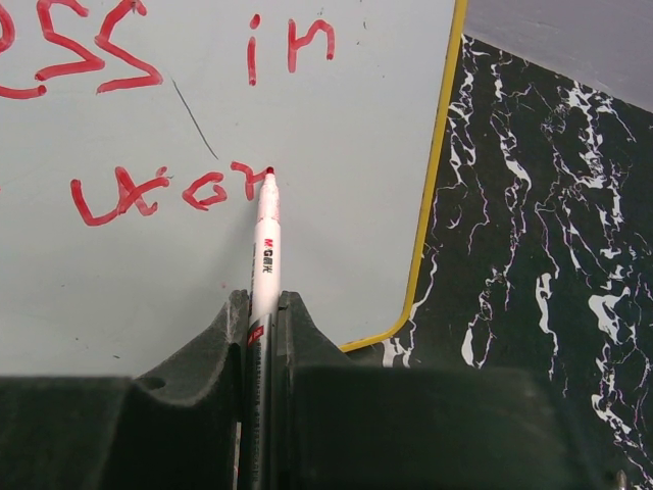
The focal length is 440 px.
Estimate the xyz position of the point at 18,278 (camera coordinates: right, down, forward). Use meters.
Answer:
(-0.116, 0.013, 0.157)

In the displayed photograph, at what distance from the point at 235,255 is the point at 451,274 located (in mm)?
192

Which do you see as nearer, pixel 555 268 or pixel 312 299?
pixel 312 299

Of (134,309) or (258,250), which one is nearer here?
(258,250)

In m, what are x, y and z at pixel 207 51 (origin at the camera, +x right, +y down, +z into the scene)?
(-0.042, -0.069, 0.154)

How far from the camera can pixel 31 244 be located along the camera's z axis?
0.504 ft

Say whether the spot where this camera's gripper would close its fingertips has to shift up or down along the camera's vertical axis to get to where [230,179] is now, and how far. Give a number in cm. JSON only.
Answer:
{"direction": "up", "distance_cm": 4.6}

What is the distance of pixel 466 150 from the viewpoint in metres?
0.407

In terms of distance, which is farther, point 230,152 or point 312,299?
point 312,299

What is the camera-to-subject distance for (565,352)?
1.086 ft

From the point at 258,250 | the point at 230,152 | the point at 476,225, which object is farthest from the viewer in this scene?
the point at 476,225

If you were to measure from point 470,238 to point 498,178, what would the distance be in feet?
0.254

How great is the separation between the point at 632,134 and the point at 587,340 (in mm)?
271

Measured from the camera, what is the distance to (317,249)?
0.219 m

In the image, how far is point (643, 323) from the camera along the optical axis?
366 millimetres

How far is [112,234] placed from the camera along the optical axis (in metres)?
0.167

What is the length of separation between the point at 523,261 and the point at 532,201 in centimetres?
6.6

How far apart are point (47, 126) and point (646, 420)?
0.397 m

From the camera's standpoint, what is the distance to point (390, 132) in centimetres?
20.6

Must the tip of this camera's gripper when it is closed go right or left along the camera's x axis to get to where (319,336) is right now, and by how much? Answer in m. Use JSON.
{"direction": "right", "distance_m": 0.019}

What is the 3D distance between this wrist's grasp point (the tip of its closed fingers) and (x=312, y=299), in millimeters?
86

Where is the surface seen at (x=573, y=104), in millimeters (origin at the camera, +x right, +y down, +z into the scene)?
(260, -148, 490)

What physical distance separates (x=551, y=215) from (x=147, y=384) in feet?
1.305

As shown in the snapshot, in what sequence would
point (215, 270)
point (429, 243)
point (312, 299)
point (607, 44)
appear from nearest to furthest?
point (215, 270)
point (312, 299)
point (429, 243)
point (607, 44)

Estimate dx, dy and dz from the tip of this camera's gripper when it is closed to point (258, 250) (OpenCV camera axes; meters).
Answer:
(-0.003, -0.017, 0.002)

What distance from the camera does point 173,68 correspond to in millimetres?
151

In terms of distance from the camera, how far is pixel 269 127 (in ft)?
0.583
